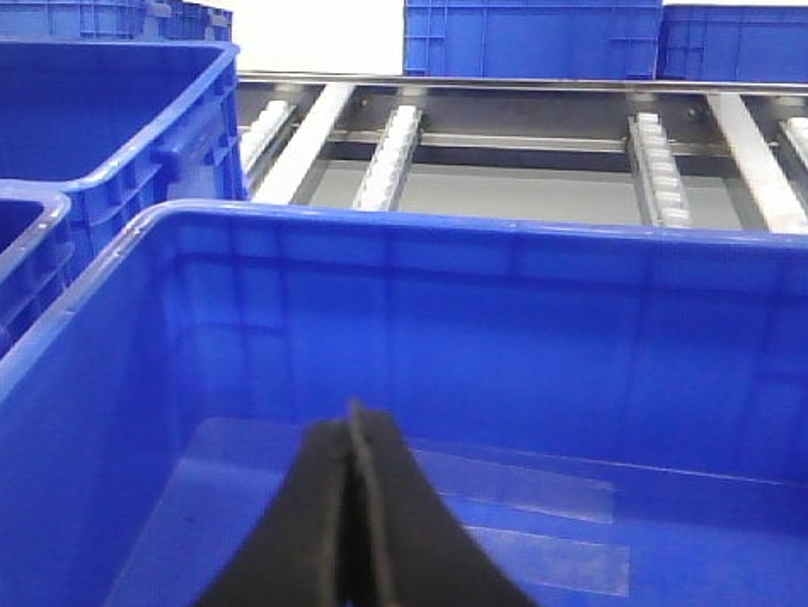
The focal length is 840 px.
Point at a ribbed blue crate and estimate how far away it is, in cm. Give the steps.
Location: (462, 31)
Edge pixels: (404, 34), (657, 34)
Apparent span = 657 − 404 = 253 px
True span ≈ 42.8 cm
Depth = focal length × true span / apparent span = 840 × 42.8 / 253 = 142.1 cm
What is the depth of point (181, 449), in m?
0.539
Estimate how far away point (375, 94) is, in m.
1.161
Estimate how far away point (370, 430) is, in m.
0.113
